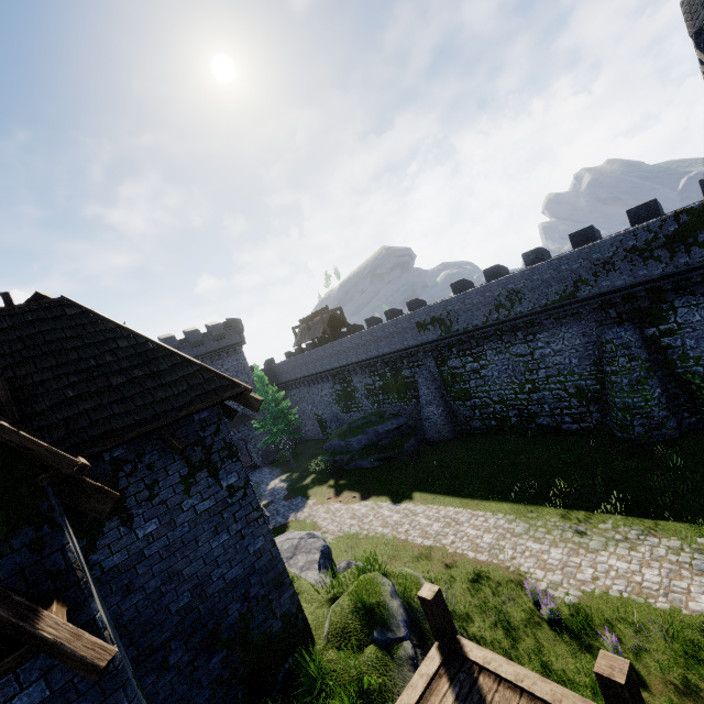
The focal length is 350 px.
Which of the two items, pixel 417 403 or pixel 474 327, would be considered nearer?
pixel 474 327

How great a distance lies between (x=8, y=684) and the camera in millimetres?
3012

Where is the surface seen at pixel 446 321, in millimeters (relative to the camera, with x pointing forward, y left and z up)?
(25344, -6772, 2178)

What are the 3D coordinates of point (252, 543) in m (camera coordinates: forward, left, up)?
(7.38, 2.09, -4.02)

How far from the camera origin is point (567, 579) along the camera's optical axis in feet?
38.5

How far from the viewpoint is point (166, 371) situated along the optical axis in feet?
23.3

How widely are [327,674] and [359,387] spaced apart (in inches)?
1129

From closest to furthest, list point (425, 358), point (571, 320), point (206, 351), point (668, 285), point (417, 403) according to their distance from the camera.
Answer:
point (668, 285) → point (571, 320) → point (425, 358) → point (417, 403) → point (206, 351)

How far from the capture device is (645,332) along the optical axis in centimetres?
1786

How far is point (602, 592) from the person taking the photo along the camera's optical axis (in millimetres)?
10836

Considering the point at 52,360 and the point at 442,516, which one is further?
the point at 442,516

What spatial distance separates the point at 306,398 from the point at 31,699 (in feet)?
133

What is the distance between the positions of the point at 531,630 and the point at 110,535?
11.7 m

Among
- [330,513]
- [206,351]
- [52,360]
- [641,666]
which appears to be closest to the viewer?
[52,360]

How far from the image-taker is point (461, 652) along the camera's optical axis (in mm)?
6457

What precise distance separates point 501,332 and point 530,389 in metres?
4.19

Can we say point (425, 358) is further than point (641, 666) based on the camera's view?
Yes

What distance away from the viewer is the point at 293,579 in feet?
34.3

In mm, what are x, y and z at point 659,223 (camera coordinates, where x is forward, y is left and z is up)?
(15875, -13866, 5779)

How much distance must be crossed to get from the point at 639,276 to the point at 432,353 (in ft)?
44.7

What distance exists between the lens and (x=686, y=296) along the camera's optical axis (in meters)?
16.3

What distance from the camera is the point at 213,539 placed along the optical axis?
695 centimetres

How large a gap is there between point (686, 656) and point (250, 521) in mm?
10658
